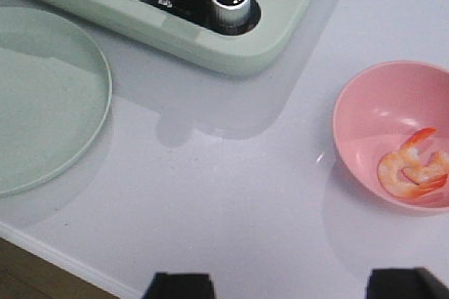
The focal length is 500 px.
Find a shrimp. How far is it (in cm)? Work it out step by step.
Position in the image: (401, 164)
Edges: (382, 186), (443, 150)
Span in the image = sqrt((443 - 382)^2 + (186 - 150)^2) = 71 px
True span ≈ 6.2 cm
Depth = focal length * true span / span in the image = 500 * 6.2 / 71 = 43.7 cm
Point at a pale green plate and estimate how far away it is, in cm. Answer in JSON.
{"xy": [32, 74], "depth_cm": 43.7}
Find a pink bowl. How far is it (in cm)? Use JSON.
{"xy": [394, 99], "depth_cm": 43.2}
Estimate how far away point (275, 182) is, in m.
0.421
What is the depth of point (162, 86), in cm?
45.2
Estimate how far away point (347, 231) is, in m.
0.407
